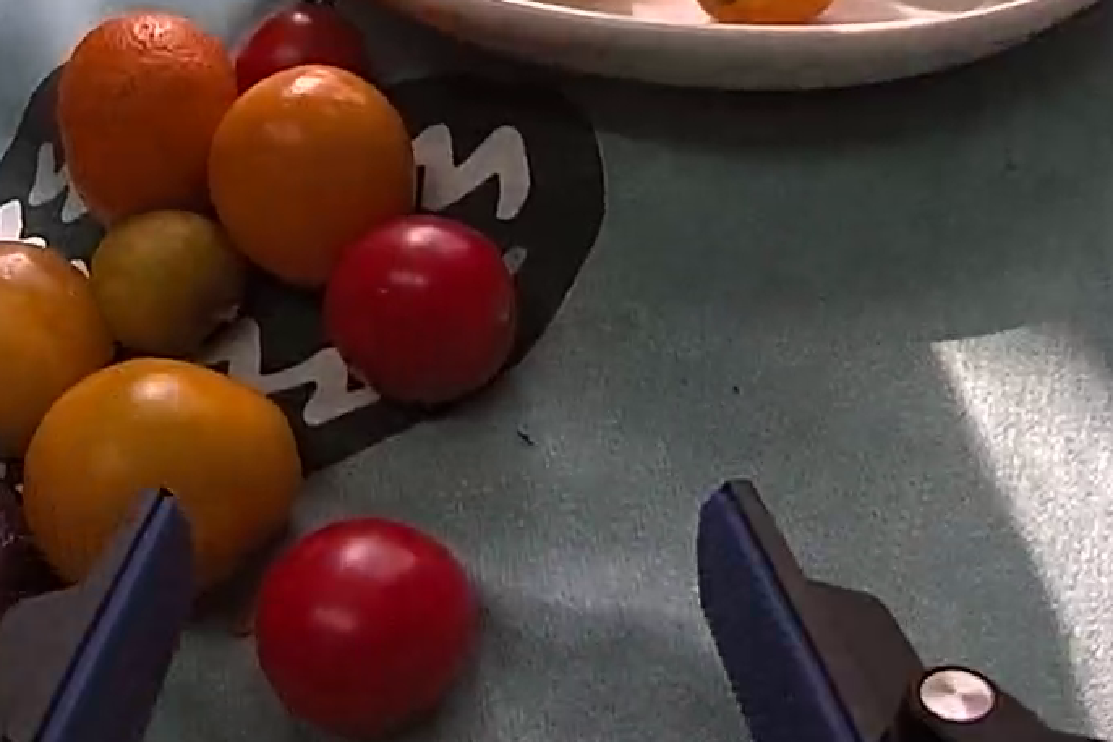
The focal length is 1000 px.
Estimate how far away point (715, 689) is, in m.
0.125
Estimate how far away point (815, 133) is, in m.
0.187
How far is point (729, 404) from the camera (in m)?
0.154
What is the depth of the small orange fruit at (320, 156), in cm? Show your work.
Actual span ~ 3.7 cm
Edges: (229, 236), (387, 99)
Apparent span = sqrt((387 - 229)**2 + (236 - 99)**2) = 209 px
Distance from the camera = focal length * actual span / apparent span = 1000 * 3.7 / 209 = 17.7 cm
